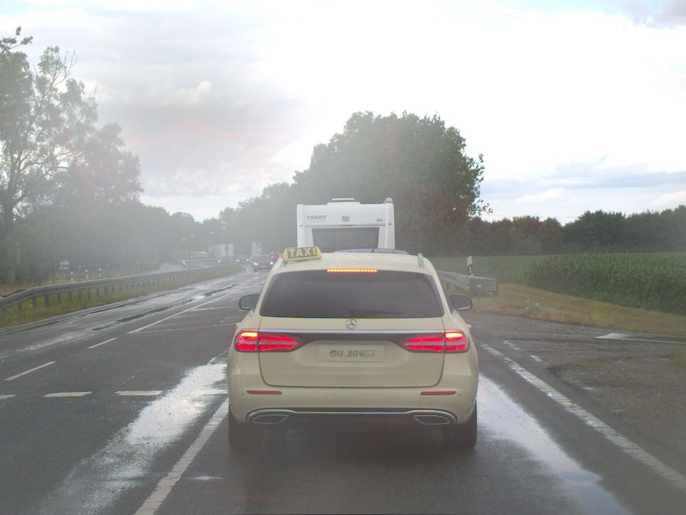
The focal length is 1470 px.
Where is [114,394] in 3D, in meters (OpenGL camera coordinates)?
(-2.34, -1.39, -15.04)

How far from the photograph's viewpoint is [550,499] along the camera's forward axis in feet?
28.4

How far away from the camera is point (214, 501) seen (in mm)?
8741

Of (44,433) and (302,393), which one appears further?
(44,433)

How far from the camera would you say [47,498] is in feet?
29.0

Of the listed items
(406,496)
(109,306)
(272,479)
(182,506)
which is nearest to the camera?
(182,506)

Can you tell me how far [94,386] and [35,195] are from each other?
5068 cm

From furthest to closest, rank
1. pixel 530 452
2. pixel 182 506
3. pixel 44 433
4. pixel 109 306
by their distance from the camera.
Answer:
1. pixel 109 306
2. pixel 44 433
3. pixel 530 452
4. pixel 182 506

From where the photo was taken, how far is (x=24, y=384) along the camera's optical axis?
17.1m

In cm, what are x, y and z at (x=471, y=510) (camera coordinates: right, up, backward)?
(72, -141, -826)

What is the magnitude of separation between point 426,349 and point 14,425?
453 centimetres

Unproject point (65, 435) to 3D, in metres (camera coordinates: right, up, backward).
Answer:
(-2.23, -1.42, -11.81)

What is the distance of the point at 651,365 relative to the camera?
20.1 m

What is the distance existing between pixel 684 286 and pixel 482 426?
36766 mm

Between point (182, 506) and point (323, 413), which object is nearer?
point (182, 506)

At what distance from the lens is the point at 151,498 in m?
8.64

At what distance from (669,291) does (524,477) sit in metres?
39.6

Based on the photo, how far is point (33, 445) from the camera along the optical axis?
1132 centimetres

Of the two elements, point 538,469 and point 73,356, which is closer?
point 538,469

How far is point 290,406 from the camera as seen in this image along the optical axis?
9.89 m

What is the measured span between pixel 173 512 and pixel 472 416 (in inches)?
102

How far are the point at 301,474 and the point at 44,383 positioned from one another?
7.93 meters

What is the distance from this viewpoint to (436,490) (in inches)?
362
